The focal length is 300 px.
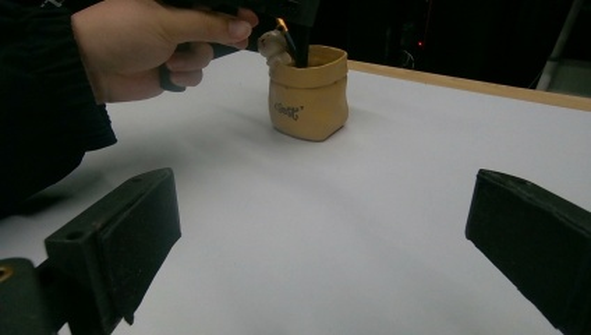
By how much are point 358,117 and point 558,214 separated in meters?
0.287

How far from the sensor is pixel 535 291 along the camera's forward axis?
0.072 metres

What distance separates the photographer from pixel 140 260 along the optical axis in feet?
0.225

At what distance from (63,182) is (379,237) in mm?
298

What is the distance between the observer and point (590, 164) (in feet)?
0.799

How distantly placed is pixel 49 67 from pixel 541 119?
17.09 inches

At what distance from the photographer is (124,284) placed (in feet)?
0.207

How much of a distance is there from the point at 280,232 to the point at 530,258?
0.159 m

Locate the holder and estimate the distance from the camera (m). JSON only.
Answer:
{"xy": [310, 95], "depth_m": 0.281}

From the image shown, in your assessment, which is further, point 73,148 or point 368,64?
point 368,64

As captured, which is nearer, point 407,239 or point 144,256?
point 144,256

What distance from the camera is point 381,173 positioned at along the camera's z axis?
0.258m

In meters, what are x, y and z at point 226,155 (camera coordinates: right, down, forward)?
(-0.069, -0.012, 0.305)

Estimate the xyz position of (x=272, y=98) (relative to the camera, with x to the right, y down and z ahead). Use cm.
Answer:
(-2.3, -7.1, 31.4)

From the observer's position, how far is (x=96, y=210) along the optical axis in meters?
0.064

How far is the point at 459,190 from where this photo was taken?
0.232m

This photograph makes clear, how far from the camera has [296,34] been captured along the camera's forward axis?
28.8 centimetres

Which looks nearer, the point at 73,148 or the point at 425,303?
the point at 425,303
